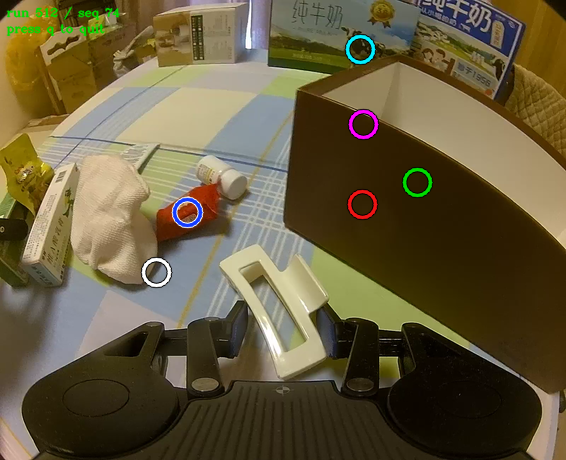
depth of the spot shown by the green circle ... 12.1cm
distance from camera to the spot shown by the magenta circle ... 11.9cm
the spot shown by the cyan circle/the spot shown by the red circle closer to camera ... the spot shown by the red circle
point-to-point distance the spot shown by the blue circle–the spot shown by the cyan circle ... 46.3cm
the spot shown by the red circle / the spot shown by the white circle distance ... 15.8cm
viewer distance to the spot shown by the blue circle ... 19.3cm
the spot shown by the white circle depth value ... 19.1cm
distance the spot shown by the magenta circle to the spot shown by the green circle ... 4.0cm
